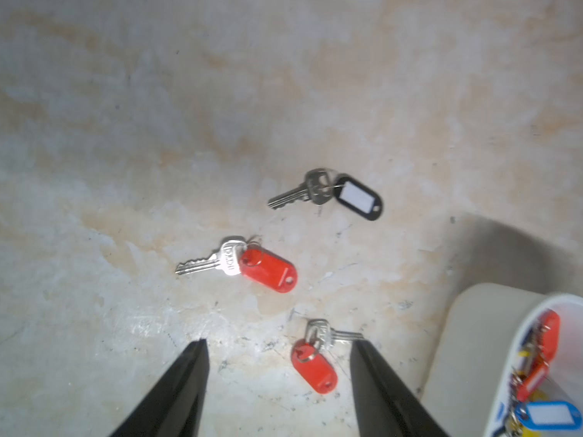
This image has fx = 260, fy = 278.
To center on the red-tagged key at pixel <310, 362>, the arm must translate right.
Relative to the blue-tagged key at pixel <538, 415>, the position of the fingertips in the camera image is higher.
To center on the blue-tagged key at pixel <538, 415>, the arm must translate right.
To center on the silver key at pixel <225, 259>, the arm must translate left.
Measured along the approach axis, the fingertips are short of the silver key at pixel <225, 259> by 92 mm.
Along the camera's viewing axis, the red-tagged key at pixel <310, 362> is 206 mm out.
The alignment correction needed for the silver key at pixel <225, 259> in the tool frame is 46 mm left and 31 mm down.
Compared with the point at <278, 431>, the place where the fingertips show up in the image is higher.
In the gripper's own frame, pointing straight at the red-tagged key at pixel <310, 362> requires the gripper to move down.
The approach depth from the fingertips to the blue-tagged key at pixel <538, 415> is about 76 mm.
